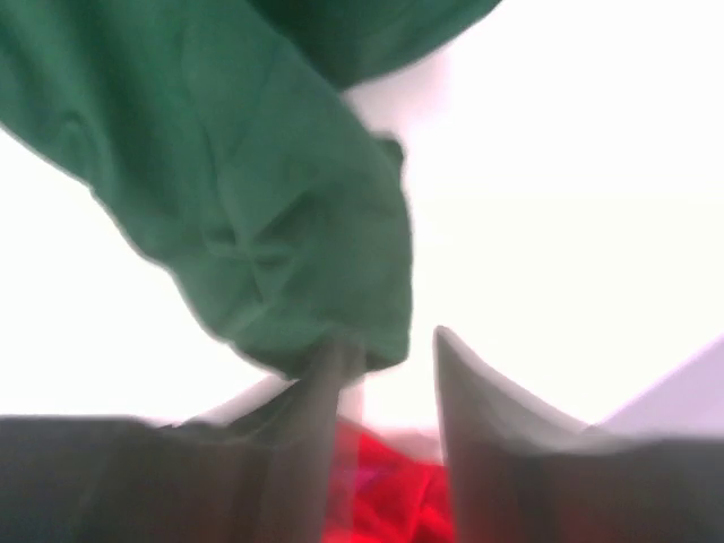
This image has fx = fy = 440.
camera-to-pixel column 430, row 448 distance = 34.0 centimetres
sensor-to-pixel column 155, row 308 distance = 24.8 centimetres
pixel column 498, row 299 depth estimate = 27.6 centimetres
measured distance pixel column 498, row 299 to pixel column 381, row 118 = 14.2 centimetres
